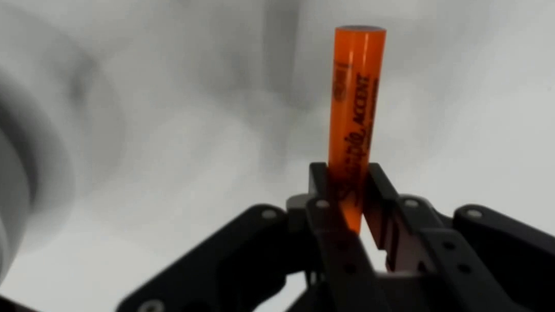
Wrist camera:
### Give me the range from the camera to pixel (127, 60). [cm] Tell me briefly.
In camera coordinates, pixel (127, 60) has a depth of 21.4 cm.

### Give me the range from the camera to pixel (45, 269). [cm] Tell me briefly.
In camera coordinates, pixel (45, 269) has a depth of 30.7 cm.

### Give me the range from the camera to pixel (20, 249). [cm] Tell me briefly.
In camera coordinates, pixel (20, 249) has a depth of 29.4 cm.

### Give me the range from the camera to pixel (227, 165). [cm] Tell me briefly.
In camera coordinates, pixel (227, 165) has a depth of 25.5 cm.

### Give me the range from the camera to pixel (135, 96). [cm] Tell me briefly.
In camera coordinates, pixel (135, 96) has a depth of 22.7 cm.

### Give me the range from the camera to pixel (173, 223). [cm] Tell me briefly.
In camera coordinates, pixel (173, 223) has a depth of 28.2 cm.

